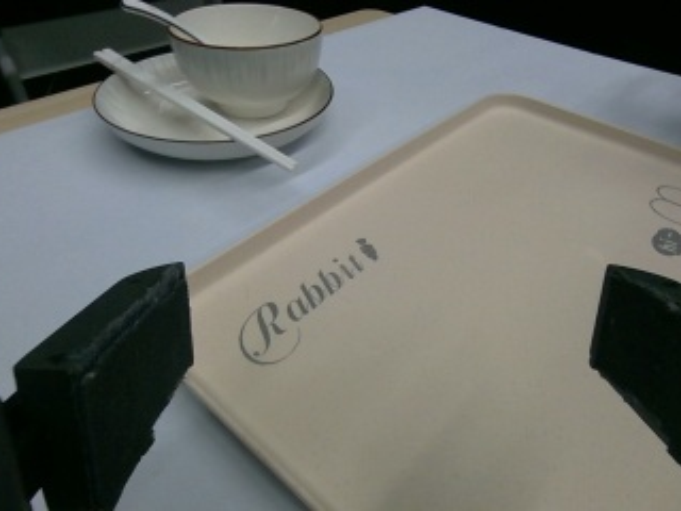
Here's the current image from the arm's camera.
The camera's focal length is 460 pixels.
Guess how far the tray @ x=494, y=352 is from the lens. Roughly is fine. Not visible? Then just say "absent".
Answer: From the lens, the tray @ x=494, y=352 is about 9 inches away.
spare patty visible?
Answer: nope
